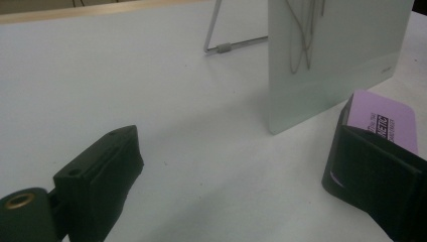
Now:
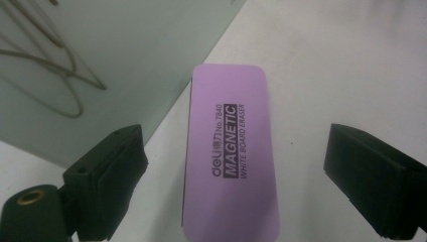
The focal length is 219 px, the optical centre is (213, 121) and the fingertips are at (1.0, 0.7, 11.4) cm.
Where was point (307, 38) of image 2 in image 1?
out of view
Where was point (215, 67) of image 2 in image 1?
[374, 95]
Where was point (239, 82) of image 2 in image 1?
[391, 108]
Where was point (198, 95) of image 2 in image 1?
[358, 104]
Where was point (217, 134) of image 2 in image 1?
[370, 127]
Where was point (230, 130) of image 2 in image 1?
[381, 129]
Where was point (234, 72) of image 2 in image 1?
[388, 102]
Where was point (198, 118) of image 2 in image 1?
[357, 114]
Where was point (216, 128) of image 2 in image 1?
[370, 124]
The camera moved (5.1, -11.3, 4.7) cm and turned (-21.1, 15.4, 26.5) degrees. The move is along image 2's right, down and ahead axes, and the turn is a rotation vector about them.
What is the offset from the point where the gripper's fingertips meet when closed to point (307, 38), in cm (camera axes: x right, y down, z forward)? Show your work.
Match in image 1: out of view, so can't triangulate
Depth ≈ 20.4 cm
Right of the camera = (x − centre x) × depth / focal length = (307 − 213) × 20.4 / 219 = 8.8 cm
Down from the camera = (y − centre y) × depth / focal length = (38 − 121) × 20.4 / 219 = -7.7 cm
Offset = (right, down, depth) − fingertips = (8.8, -7.7, 20.4) − (1.0, 0.7, 11.4) = (7.8, -8.4, 9.0) cm
Between the fingers? no
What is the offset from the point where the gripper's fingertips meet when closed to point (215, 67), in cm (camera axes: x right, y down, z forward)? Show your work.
Match in image 1: (374, 95)
Lens distortion: small
Corrected for the turn = (374, 95) rotated by (21.1, -15.4, -26.5) degrees = (270, -44)
Disparity in y = -44 − 67 = -111 px
Pixels from centre = -44 − 121 = -165 px
Depth = (focal length × move down − pixels from centre × move ahead) / disparity = (219 × (-11.3) − (-165) × 4.7) / (-111) = (-2474.7 − (-775.5)) / (-111) = -1699.2 / (-111) = 15.3 cm
Right of the camera = (x − centre x) × depth / focal length = (215 − 213) × 15.3 / 219 = 0.1 cm
Down from the camera = (y − centre y) × depth / focal length = (67 − 121) × 15.3 / 219 = -3.8 cm
Offset = (right, down, depth) − fingertips = (0.1, -3.8, 15.3) − (1.0, 0.7, 11.4) = (-0.9, -4.5, 3.9) cm
Between the fingers? no
